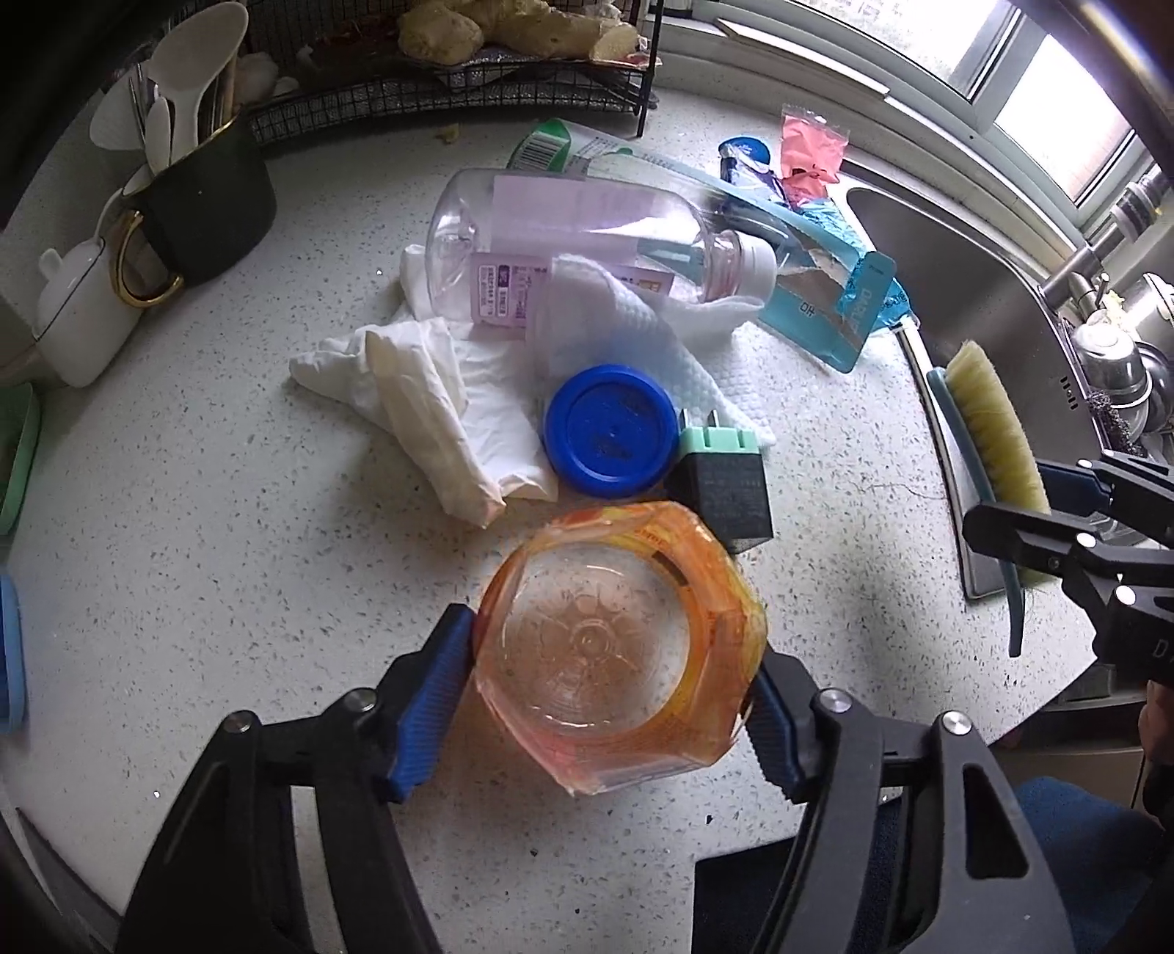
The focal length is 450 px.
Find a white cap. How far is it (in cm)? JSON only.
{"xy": [756, 282], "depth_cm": 15.6}
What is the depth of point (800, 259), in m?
0.188
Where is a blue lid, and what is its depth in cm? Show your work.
Pixel: (609, 432)
Edge pixels: (553, 400), (669, 465)
Size in pixels = sqrt((669 - 553)^2 + (465 - 400)^2) = 133 px
Real size: about 4.2 cm
Distance = focal length * real size / size in pixels = 450 * 4.2 / 133 = 14.2 cm
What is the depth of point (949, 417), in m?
0.114
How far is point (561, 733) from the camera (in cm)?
8.7
